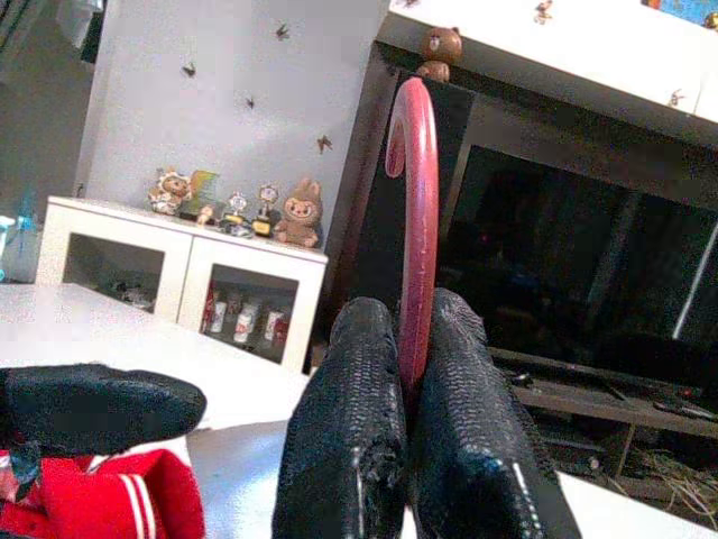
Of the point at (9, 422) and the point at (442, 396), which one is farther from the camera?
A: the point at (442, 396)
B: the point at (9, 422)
B: the point at (9, 422)
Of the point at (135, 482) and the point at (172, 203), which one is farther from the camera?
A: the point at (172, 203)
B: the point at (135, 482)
A: the point at (172, 203)
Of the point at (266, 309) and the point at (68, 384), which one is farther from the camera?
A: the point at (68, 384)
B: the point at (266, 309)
B: the point at (266, 309)
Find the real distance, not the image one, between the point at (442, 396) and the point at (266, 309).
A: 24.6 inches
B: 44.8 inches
B: 44.8 inches
